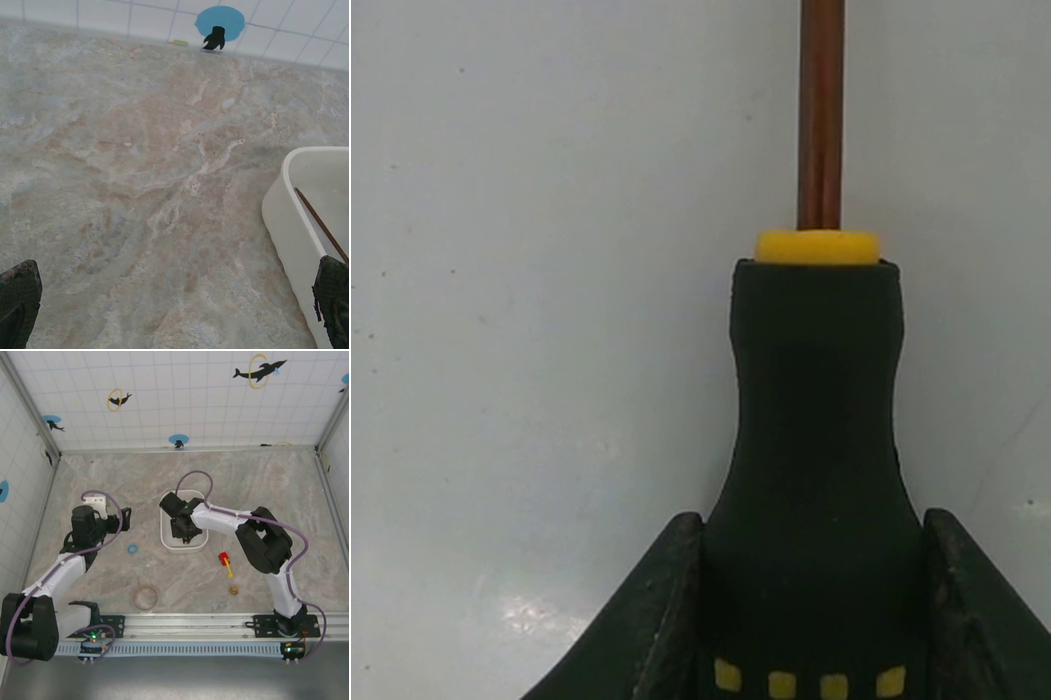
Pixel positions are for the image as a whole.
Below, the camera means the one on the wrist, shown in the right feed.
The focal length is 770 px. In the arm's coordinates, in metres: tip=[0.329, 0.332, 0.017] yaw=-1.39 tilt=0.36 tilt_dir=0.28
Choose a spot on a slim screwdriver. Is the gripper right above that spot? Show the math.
Slim screwdriver: pixel (816, 450)
Spot straight below the gripper: (813, 554)
Gap right in the picture ≈ 0.000 m
Gap up in the picture ≈ 0.018 m
Picture right, in the arm's axes = (cos(yaw), sin(yaw)) = (cos(-1.39), sin(-1.39)) = (0.180, -0.984)
Picture up, in the arm's axes = (-sin(yaw), cos(yaw)) = (0.984, 0.180)
Move = gap right × picture right + gap up × picture up = 0.000 × (0.180, -0.984) + 0.018 × (0.984, 0.180) = (0.018, 0.003) m
Goal = tip + move = (0.329, 0.332) + (0.018, 0.003) = (0.347, 0.335) m
Distance to move = √(0.018² + 0.003²) = 0.018 m
Lined up (within 0.02 m)? 0.018 < 0.02, so yes
